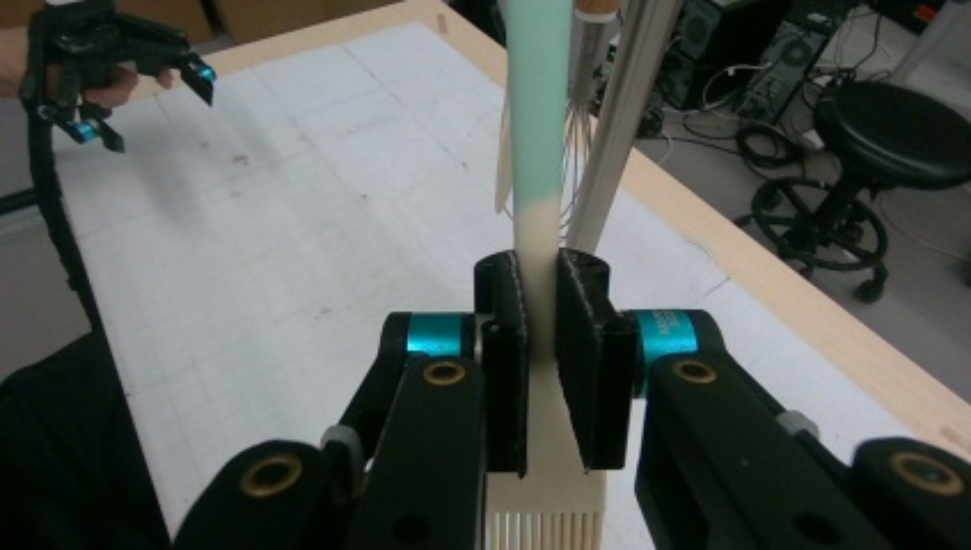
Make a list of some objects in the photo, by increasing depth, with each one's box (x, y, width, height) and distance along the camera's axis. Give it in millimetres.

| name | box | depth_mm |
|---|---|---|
| black round stool | [740, 82, 231, 220] | 988 |
| black computer tower | [737, 0, 119, 124] | 1489 |

